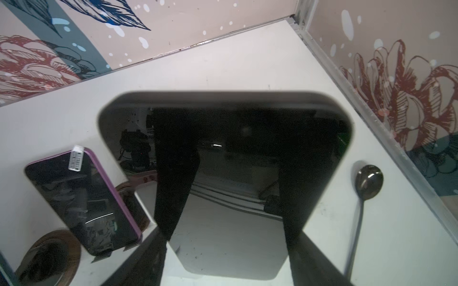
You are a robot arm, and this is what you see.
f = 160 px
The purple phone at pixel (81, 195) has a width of 7.4 cm.
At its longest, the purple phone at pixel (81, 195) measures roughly 14.3 cm.
